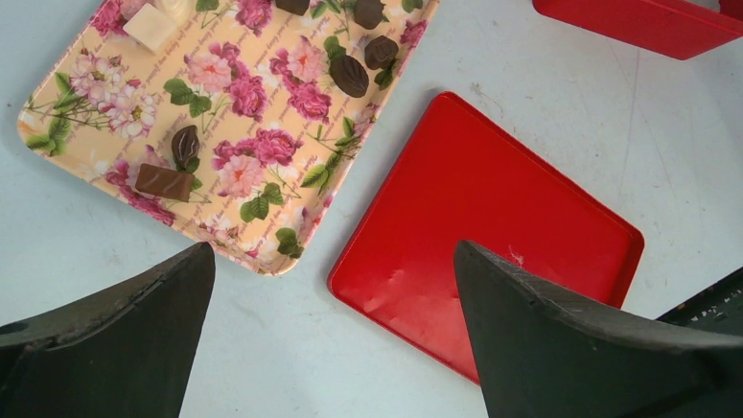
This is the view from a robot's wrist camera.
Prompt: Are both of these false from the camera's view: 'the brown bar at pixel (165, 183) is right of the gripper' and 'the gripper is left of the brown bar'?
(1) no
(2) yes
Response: 2

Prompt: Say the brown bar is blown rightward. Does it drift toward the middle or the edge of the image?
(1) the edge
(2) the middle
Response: 2

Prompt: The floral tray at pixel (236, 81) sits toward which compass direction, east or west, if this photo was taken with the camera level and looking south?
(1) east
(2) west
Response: 1

